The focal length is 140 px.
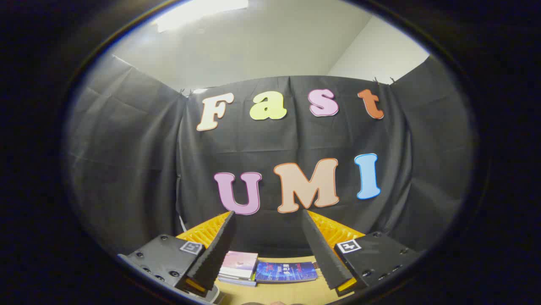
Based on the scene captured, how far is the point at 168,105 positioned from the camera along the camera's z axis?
0.823 meters

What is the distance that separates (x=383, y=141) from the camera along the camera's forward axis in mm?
737

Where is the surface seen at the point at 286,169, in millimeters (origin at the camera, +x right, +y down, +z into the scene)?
(69, 74, 802)

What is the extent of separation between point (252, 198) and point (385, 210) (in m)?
0.939

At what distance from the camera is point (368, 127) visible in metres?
0.767

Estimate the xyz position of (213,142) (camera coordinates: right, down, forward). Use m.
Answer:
(-0.430, -0.125, 0.902)

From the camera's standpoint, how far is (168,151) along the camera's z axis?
0.835m

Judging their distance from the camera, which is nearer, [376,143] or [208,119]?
[376,143]

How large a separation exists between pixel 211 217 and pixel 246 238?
0.293 meters

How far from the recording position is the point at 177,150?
0.915 metres

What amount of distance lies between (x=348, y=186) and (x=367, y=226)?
1.305 ft

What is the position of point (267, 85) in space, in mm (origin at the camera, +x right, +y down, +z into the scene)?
(-52, -640, 930)

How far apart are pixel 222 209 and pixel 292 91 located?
104.6 centimetres

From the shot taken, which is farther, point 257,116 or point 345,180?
point 257,116

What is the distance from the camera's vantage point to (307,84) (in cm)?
88.0

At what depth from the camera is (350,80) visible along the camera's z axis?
84.0 centimetres

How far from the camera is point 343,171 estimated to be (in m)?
0.757

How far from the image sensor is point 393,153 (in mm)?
702

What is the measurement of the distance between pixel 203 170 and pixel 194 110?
0.609 m

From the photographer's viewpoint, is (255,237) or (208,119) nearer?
(255,237)

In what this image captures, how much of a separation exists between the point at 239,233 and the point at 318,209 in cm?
54.9
